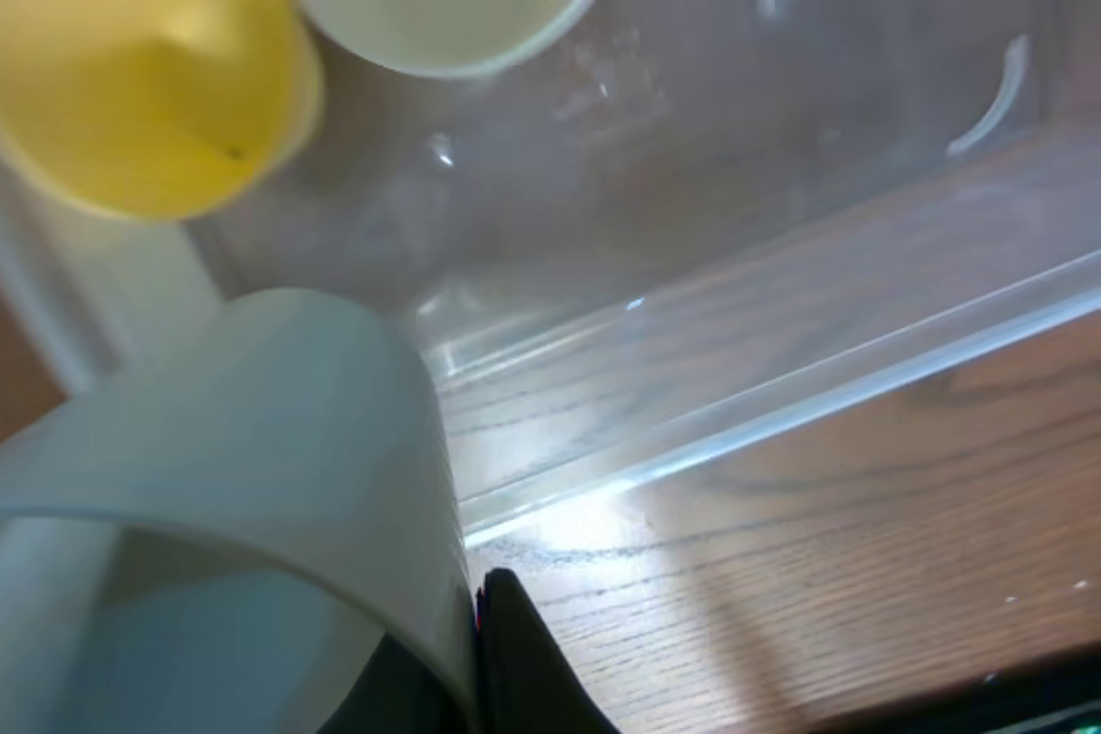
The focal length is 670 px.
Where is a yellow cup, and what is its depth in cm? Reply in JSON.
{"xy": [143, 100], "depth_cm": 20.0}
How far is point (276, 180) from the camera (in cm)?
23.4
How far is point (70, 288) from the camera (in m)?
0.245
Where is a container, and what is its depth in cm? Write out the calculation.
Pixel: (686, 231)
Edges: (472, 80), (472, 541)
Apparent span = 541 - 80 = 461 px
Physical span ~ 18.0 cm
Distance = focal length * physical span / apparent span = 670 * 18.0 / 461 = 26.2 cm
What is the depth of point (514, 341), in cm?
25.5
